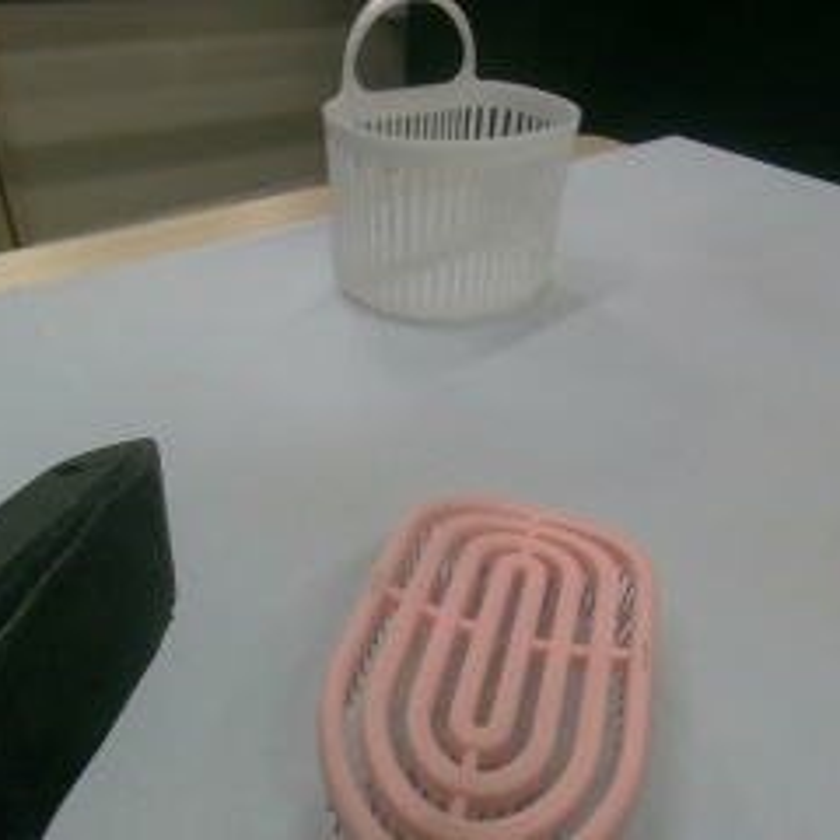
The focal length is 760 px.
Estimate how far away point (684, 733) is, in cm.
21.1
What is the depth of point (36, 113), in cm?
134.3
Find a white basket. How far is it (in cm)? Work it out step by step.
Location: (449, 201)
Opposite edges: (330, 161), (568, 161)
Size in pixels = 568 - 330 = 238 px
Actual size ≈ 11.5 cm
Depth = focal length × actual size / size in pixels = 760 × 11.5 / 238 = 36.7 cm
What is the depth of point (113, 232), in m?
0.503
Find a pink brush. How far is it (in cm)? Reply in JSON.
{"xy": [495, 673], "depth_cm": 18.7}
